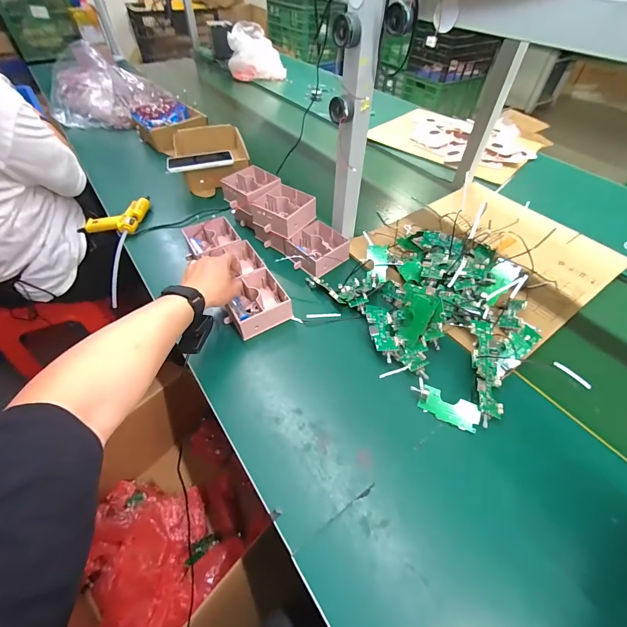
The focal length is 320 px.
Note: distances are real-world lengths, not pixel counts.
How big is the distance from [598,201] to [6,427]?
157.3 cm

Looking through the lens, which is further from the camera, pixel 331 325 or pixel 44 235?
pixel 44 235

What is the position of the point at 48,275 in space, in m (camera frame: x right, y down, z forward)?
(-0.707, -0.102, 0.858)

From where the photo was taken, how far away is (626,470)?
0.434 m

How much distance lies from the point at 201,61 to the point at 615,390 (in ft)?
7.262

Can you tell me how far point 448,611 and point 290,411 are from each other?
295mm

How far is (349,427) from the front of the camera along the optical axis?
0.486 m

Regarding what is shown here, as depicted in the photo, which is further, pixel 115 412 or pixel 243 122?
pixel 243 122

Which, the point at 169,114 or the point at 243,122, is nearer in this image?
the point at 169,114

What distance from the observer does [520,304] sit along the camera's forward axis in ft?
1.956

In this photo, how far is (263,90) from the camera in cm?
156.2

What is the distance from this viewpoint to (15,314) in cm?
95.9

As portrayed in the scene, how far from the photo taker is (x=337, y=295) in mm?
604

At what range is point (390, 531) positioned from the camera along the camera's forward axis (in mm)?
397

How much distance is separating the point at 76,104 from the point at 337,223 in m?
1.204

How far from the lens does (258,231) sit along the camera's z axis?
2.392ft

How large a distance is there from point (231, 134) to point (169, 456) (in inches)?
43.61

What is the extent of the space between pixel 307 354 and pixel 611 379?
50.4 centimetres

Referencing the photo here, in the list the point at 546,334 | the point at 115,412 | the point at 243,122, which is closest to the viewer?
the point at 115,412

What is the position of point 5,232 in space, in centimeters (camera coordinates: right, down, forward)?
(-71.4, -18.8, 74.3)

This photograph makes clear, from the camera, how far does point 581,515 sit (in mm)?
406

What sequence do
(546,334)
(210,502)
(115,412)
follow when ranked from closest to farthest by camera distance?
(115,412), (546,334), (210,502)

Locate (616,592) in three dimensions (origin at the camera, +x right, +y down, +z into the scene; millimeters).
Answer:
(340, 314, 360)
